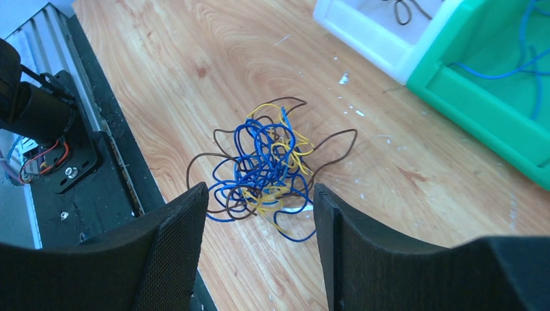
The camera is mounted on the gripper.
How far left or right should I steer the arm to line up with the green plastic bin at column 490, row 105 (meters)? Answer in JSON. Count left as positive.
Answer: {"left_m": -0.156}
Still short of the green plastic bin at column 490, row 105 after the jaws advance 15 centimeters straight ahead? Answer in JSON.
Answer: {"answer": false}
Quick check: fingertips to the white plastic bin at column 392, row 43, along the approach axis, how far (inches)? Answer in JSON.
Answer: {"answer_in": 5.4}
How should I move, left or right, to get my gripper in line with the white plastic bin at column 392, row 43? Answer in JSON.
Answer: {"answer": "right"}
